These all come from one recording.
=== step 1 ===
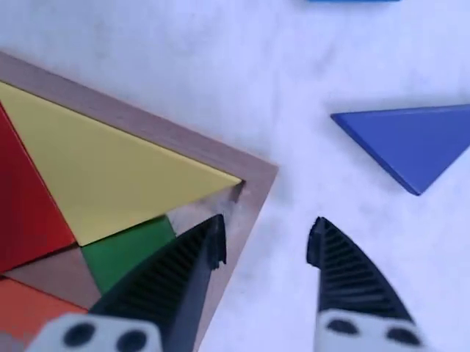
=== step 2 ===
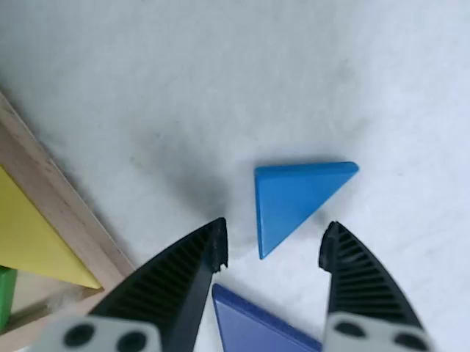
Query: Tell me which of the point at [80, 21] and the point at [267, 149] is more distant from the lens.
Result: point at [267, 149]
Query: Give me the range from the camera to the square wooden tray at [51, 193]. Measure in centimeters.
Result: 12.6
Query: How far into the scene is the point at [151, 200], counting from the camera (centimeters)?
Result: 13.3
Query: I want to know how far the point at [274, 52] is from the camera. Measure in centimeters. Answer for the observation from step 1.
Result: 13.5
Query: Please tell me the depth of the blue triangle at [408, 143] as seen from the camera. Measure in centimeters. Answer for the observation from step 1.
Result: 13.4
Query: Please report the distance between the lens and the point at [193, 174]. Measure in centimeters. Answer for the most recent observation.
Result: 13.1
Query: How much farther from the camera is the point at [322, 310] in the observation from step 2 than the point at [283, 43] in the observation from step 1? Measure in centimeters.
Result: 3.2
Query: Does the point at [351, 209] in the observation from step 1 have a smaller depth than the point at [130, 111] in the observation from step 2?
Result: Nope
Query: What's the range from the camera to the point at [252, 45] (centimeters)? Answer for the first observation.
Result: 13.4
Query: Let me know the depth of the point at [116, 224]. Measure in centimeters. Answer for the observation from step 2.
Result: 13.6
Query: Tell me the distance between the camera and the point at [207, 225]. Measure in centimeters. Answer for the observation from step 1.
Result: 11.9
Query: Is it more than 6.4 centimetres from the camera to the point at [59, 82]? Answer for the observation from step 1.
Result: Yep
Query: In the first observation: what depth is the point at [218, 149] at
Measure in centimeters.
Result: 12.9
